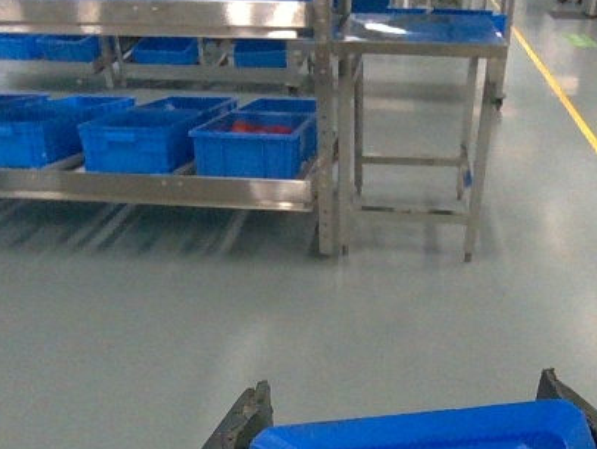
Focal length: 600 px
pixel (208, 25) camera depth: 177 centimetres
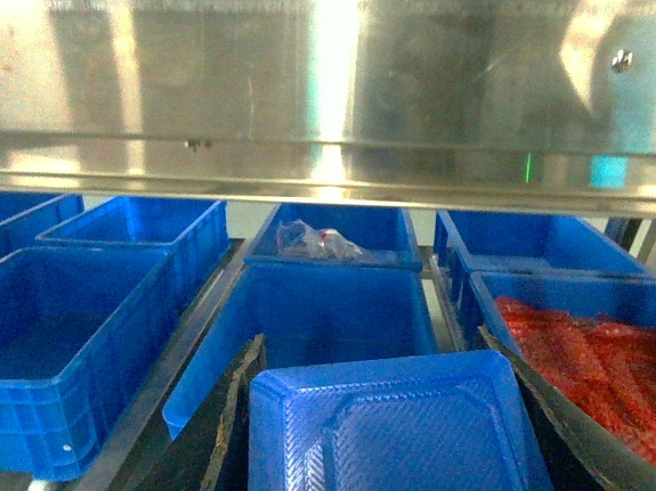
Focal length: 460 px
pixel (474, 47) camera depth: 19 centimetres
